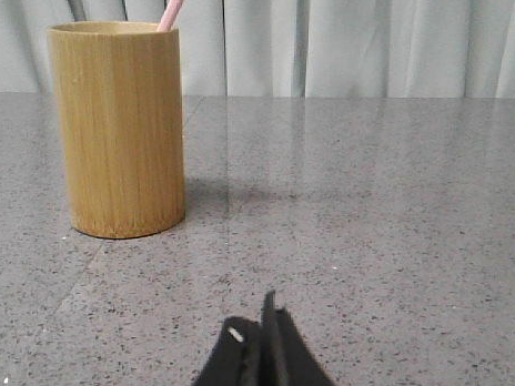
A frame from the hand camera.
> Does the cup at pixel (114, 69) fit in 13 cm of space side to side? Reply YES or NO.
YES
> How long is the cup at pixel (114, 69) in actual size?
About 15.0 cm
